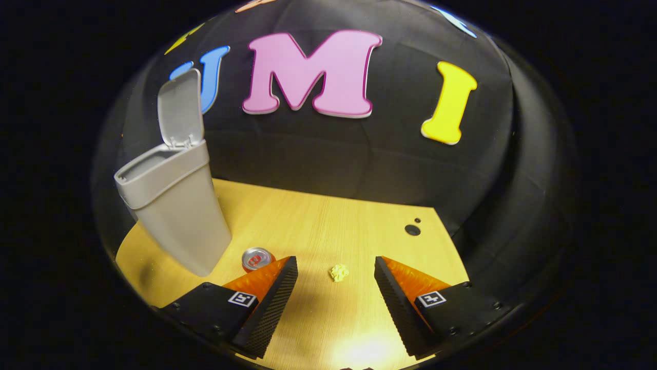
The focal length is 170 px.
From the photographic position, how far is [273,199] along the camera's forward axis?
0.529m

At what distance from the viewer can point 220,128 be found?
404mm

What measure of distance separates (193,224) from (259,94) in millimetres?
384

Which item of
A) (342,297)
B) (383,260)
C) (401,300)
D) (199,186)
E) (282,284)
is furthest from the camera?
(342,297)

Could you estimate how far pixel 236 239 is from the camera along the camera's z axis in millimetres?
358

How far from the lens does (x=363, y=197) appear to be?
581mm

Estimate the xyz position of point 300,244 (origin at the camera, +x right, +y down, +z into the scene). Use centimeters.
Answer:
(-7.6, 15.5, 38.2)

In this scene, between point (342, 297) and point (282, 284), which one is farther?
point (342, 297)

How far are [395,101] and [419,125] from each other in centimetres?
10.2

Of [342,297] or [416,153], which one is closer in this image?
[342,297]

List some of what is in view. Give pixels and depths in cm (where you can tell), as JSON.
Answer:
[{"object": "small crumpled paper", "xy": [339, 272], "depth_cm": 31.2}, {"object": "pop can", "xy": [255, 258]}, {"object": "bin", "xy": [174, 205]}, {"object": "wooden table", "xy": [318, 216], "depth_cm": 48.9}]

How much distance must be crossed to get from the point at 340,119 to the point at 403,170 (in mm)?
264

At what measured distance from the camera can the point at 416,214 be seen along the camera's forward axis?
541mm

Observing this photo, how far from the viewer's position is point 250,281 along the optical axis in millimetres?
92

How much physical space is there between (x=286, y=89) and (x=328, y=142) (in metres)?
0.202

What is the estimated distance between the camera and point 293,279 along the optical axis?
12.5 centimetres

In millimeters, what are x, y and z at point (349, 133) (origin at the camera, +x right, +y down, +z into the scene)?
(52, -169, 412)

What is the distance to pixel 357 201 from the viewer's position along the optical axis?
576 mm
